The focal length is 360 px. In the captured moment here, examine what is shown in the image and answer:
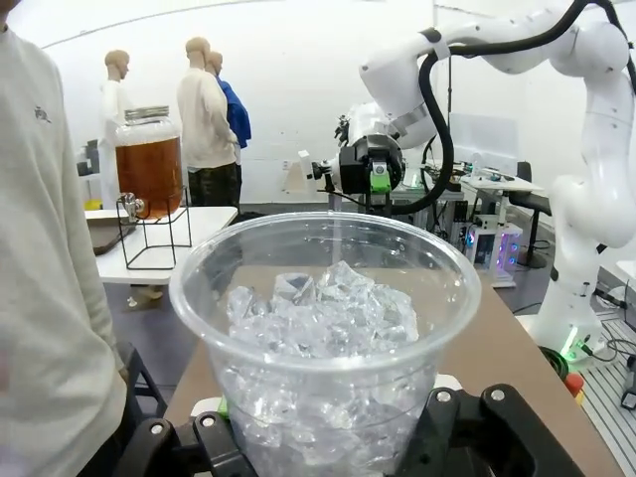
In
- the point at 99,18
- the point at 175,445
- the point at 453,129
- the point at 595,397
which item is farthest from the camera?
the point at 99,18

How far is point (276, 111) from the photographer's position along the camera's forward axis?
3.459 m

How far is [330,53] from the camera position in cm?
321.9

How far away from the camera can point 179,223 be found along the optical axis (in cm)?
108.7

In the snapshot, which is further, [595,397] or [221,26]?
[221,26]

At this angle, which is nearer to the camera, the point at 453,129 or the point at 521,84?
the point at 453,129

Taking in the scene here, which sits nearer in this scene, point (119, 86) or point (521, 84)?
point (119, 86)

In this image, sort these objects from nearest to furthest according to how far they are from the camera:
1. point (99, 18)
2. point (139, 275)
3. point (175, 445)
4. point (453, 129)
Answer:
1. point (175, 445)
2. point (139, 275)
3. point (453, 129)
4. point (99, 18)

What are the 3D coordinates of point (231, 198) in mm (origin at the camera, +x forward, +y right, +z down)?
(2138, -536, -284)

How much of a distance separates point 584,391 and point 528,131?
3765 mm

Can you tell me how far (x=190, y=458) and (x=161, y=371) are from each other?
1827mm

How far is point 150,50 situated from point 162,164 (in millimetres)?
3448

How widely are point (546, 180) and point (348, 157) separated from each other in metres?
3.566

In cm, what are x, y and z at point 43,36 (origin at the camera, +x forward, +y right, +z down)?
(303.9, -354.4, -268.0)

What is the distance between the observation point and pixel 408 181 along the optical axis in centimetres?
227.8

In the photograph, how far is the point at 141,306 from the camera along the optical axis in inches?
86.91

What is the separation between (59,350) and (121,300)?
88.81 inches

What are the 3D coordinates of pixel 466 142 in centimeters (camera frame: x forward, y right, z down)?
(224.1, 99.8, -69.4)

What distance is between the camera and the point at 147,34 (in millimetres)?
3134

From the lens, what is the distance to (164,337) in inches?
75.43

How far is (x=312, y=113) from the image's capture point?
3465 millimetres

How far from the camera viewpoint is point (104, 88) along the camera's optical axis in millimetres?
1806

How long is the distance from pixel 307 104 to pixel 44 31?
369.0 cm
